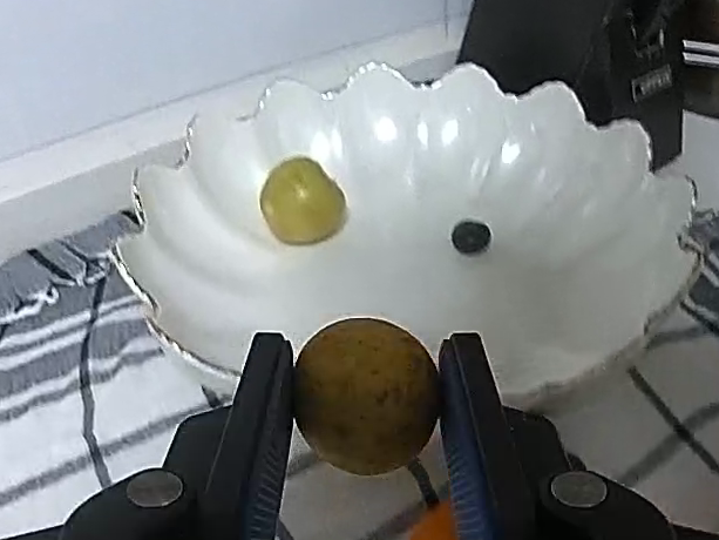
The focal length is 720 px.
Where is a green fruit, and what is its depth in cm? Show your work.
Position in the image: (303, 200)
Edge pixels: (273, 168), (327, 240)
Span in the image = √((327 − 273)² + (240 − 168)²) = 90 px
True span ≈ 5.0 cm
Depth = focal length × true span / span in the image = 720 × 5.0 / 90 = 40.0 cm
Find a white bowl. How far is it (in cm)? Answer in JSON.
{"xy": [560, 181], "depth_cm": 41.6}
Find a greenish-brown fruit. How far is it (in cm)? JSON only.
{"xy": [366, 397], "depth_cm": 11.1}
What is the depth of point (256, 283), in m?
0.388
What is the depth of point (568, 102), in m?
0.427
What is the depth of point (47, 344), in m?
0.362
